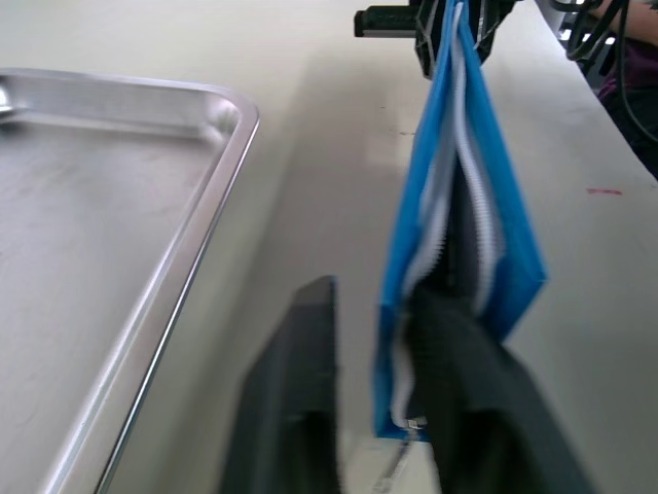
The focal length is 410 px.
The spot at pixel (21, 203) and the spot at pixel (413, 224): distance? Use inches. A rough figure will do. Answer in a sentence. As the crow flies, the spot at pixel (21, 203) to the spot at pixel (413, 224) is 9in.
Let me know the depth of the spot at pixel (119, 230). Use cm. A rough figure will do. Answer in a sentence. In camera coordinates, the spot at pixel (119, 230) has a depth of 21cm.
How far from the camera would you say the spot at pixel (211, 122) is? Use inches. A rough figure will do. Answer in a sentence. From where the picture was taken, the spot at pixel (211, 122) is about 10in away.
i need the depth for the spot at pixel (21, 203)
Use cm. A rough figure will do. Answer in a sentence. The spot at pixel (21, 203) sits 22cm from the camera.
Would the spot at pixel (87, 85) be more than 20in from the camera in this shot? no
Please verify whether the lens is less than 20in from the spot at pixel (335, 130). yes
